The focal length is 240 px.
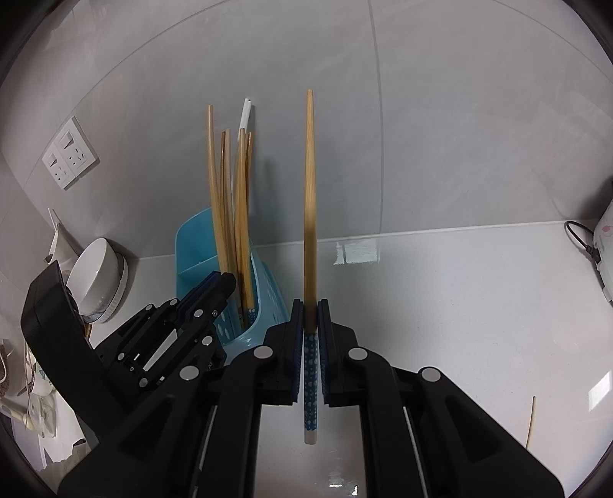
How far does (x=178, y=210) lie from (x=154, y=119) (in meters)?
0.149

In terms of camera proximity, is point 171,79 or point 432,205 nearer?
point 171,79

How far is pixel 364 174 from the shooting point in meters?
0.261

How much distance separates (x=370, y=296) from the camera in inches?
11.53

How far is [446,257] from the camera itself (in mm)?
300

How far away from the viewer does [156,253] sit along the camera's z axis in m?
0.406

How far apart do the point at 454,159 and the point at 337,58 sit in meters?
0.176

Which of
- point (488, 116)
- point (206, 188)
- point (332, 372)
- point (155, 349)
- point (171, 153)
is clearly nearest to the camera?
point (332, 372)

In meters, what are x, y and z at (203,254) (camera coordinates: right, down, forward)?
(-0.135, 0.005, 0.270)

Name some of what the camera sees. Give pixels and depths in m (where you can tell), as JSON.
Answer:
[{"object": "white bowl", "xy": [96, 268]}, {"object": "black cord", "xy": [594, 253]}, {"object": "wall socket", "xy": [69, 153]}, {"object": "white counter", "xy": [460, 307], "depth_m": 0.255}, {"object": "holder", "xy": [192, 249], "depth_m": 0.252}]

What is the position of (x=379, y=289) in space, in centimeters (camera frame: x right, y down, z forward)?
(8.8, 5.0, 29.6)

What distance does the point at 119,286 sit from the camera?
0.347 m

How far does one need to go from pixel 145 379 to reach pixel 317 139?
255mm

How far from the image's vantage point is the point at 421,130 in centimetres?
20.7

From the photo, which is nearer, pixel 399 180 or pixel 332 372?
pixel 332 372

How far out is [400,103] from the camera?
0.613 ft

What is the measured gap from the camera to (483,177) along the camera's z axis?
0.241 m

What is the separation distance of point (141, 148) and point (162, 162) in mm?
37
